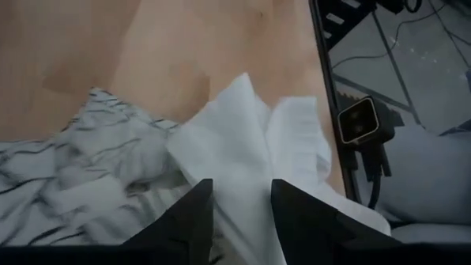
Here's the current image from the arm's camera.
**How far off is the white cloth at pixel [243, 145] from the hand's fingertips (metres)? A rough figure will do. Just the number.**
0.02

